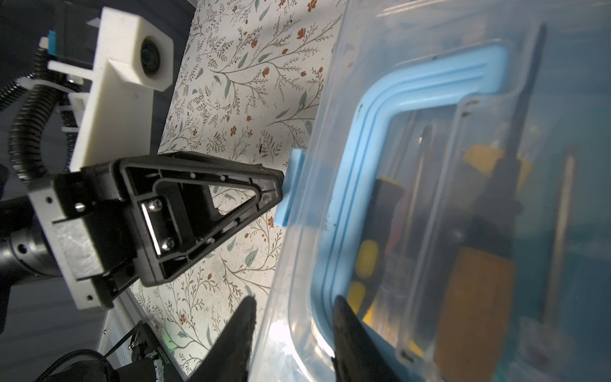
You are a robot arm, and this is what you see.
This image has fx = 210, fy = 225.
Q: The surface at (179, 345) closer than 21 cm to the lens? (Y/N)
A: N
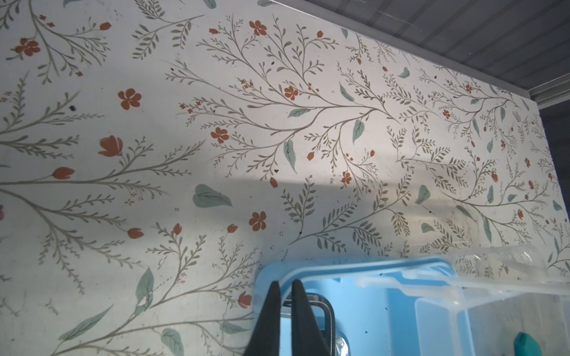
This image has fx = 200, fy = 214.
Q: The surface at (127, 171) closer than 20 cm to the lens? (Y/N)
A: Y
